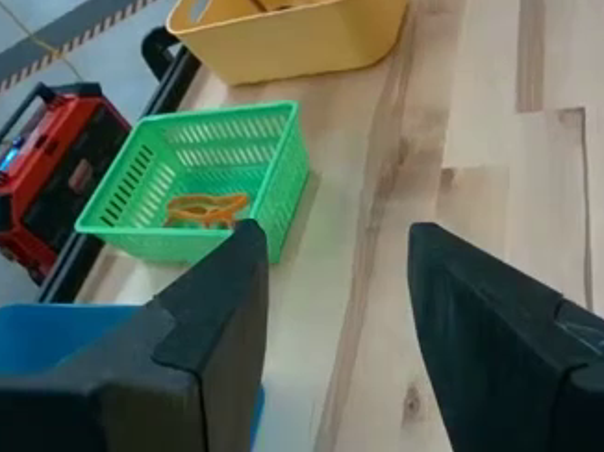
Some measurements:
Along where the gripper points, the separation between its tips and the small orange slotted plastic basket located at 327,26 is 37.0 centimetres.
